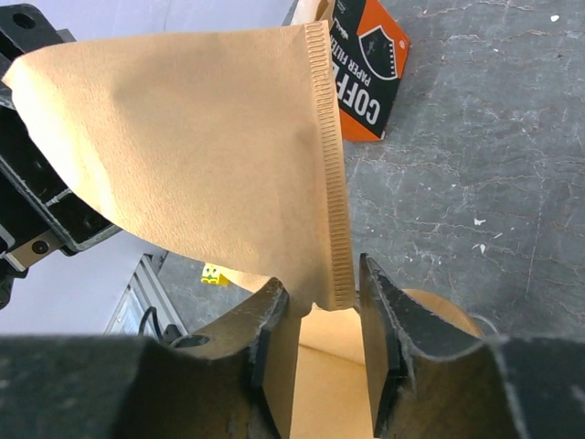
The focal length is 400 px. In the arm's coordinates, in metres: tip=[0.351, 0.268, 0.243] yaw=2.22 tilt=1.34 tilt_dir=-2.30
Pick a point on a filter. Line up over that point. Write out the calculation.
Filter: at (186, 137)
Going straight down, the gripper lands at: (330, 265)
Gap right in the image ~ -0.021 m
Gap up in the image ~ 0.037 m
Image right, in the arm's axes = (cos(yaw), sin(yaw)) = (cos(2.22), sin(2.22)) = (-0.605, 0.797)
Image up, in the arm's axes = (-sin(yaw), cos(yaw)) = (-0.797, -0.605)
Move = gap right * image right + gap up * image up = -0.021 * (-0.605, 0.797) + 0.037 * (-0.797, -0.605) = (-0.017, -0.039) m
Target = tip + move = (0.351, 0.268) + (-0.017, -0.039) = (0.334, 0.229) m
Length of the move = sqrt((-0.017)**2 + (-0.039)**2) = 0.043 m
Lined up before moving (within 0.02 m)? 0.043 >= 0.02, so no
